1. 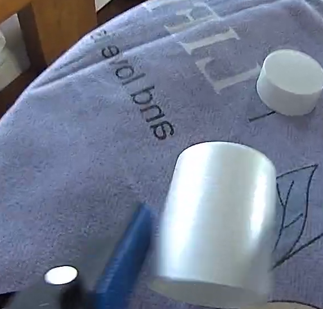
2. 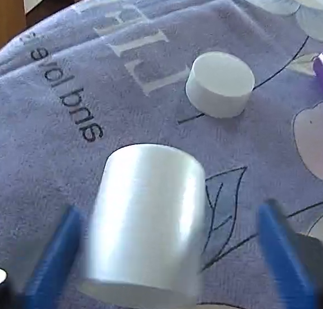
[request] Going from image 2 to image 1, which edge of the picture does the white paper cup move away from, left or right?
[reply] left
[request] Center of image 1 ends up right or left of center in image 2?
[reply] left
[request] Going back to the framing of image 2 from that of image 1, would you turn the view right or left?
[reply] right
